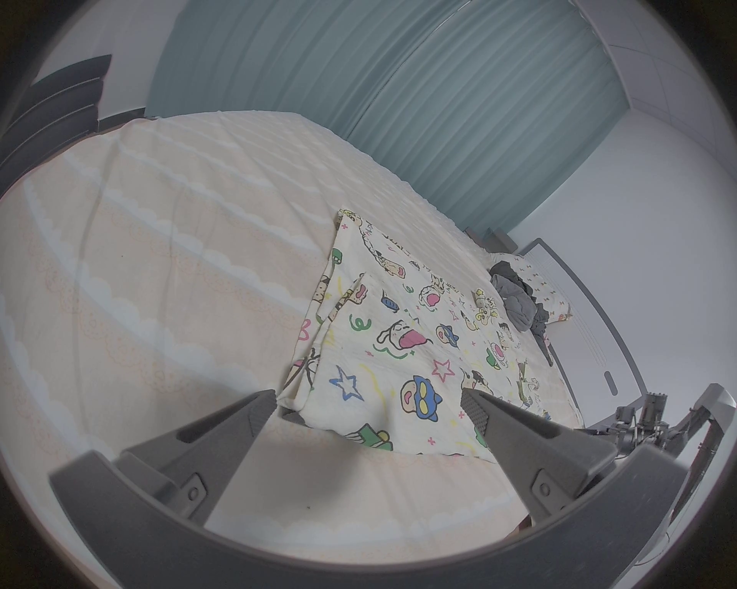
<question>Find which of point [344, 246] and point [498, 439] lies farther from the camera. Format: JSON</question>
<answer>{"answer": "point [344, 246]"}</answer>
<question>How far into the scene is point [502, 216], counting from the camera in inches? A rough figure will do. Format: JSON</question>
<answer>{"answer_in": 62}</answer>
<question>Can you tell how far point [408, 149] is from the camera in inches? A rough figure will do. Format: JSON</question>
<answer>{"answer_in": 46}</answer>
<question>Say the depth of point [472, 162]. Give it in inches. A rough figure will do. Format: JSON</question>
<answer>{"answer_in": 48}</answer>
